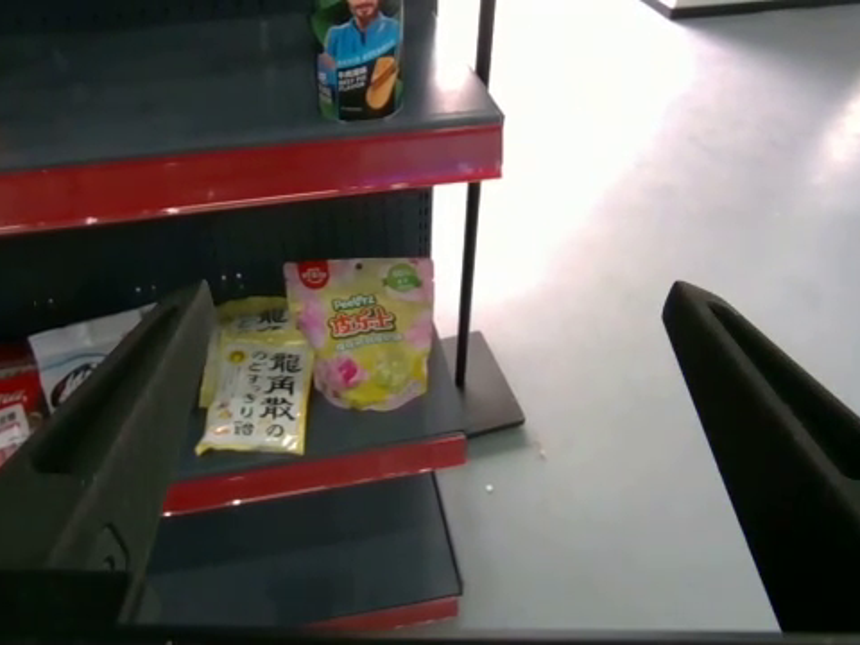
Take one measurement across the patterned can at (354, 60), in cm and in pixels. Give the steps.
Real span ≈ 5.6 cm
Edges: (318, 60), (398, 60)
Apparent span = 398 - 318 = 80 px
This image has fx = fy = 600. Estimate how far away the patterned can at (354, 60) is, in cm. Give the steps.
Distance = focal length * real span / apparent span = 600 * 5.6 / 80 = 42.0 cm
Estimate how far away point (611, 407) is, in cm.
145.5
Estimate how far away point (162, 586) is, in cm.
102.0
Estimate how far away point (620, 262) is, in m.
1.850
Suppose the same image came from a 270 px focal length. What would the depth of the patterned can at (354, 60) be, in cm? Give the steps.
Distance = focal length * real span / apparent span = 270 * 5.6 / 80 = 18.9 cm
